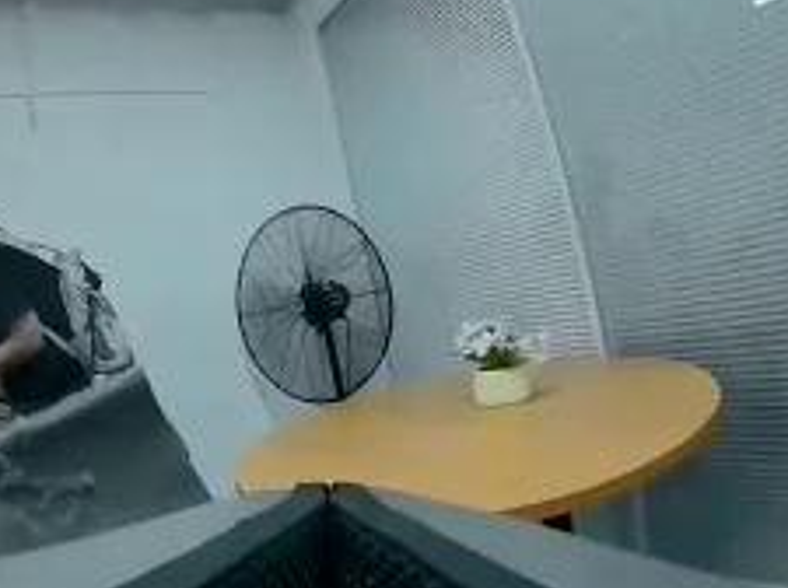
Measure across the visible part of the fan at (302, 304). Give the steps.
Physical span ≈ 60.6 cm
Opposite edges: (239, 304), (390, 304)
Span in the image = 390 - 239 = 151 px
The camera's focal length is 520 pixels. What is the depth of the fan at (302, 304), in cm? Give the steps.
Depth = focal length × physical span / span in the image = 520 × 60.6 / 151 = 208.7 cm
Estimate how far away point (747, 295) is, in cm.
102.3
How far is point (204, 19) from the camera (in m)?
2.50
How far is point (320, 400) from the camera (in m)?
2.05
